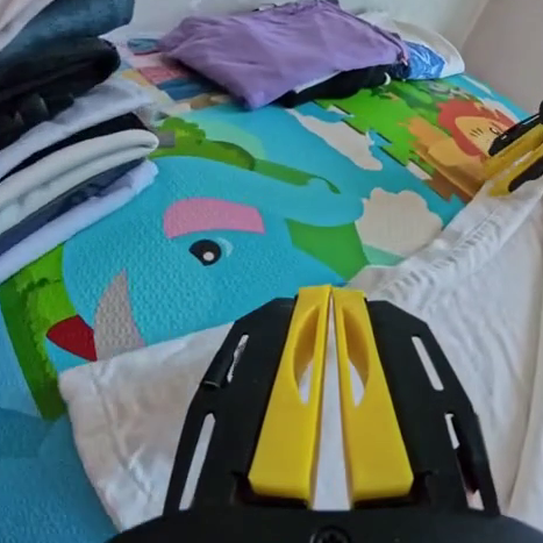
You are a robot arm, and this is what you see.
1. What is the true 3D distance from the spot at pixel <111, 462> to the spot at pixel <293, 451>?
0.146 metres.
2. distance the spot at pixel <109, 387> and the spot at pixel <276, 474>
0.152 metres.
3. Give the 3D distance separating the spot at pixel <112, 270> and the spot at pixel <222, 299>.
0.095 metres.
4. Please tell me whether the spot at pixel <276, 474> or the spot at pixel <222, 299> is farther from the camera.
The spot at pixel <222, 299>.
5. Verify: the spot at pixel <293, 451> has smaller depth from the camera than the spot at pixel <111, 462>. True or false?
True.
